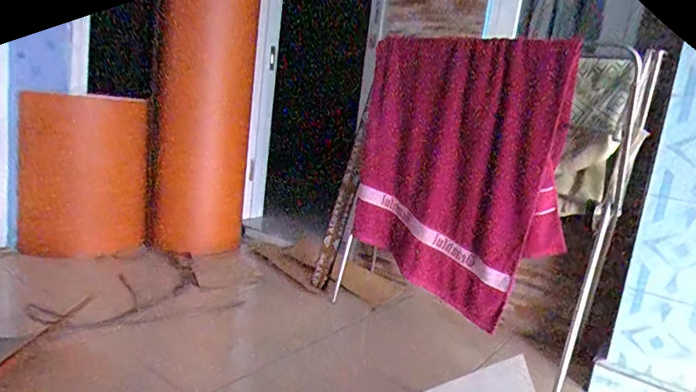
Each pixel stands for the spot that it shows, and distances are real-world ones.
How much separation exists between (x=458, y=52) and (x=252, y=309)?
0.957 meters

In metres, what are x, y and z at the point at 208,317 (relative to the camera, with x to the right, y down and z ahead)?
(-0.413, 0.362, 1.448)

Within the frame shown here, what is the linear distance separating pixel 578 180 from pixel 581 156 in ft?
0.211

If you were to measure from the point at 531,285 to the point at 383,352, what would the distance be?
52.3 cm

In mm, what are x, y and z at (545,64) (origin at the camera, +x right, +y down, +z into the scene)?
(496, -329, 1222)

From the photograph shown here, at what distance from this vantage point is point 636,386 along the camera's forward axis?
125.1 cm

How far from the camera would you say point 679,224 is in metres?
1.181

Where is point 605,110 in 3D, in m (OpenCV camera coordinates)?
(0.653, -0.218, 1.238)

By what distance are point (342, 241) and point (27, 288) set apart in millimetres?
949

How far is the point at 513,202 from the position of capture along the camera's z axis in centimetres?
129.8

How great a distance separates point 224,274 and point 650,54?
52.73 inches

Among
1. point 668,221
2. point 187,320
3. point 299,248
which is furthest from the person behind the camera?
point 299,248

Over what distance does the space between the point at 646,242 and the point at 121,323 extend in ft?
4.519

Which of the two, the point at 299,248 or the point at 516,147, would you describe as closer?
the point at 516,147

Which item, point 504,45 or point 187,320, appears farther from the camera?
point 187,320

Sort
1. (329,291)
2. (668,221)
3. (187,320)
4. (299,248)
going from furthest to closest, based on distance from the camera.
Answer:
(299,248) → (329,291) → (187,320) → (668,221)

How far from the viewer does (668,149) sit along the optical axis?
1190 millimetres

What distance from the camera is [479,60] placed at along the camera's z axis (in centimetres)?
130.3

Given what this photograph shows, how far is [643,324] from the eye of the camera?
1.245 meters

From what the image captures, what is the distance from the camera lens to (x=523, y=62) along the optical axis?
49.52 inches

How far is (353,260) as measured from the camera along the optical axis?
1759 millimetres

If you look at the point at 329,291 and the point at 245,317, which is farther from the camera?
the point at 329,291

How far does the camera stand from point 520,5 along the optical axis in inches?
63.13
